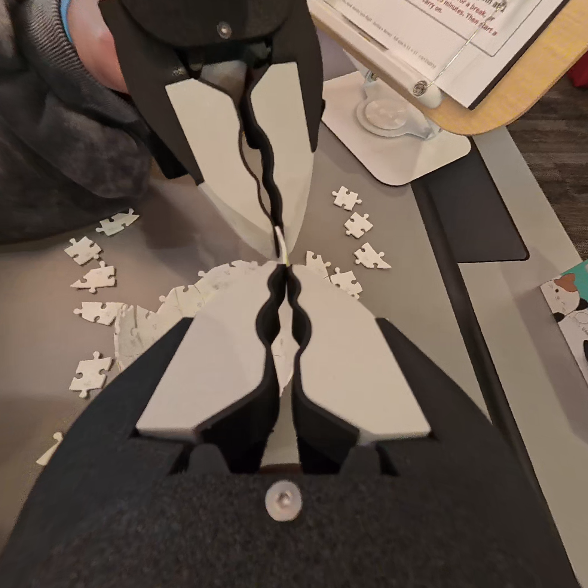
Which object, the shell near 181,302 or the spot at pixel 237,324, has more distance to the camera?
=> The shell near 181,302
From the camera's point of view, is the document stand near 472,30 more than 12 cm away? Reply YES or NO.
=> YES
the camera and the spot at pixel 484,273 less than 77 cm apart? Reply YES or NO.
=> YES
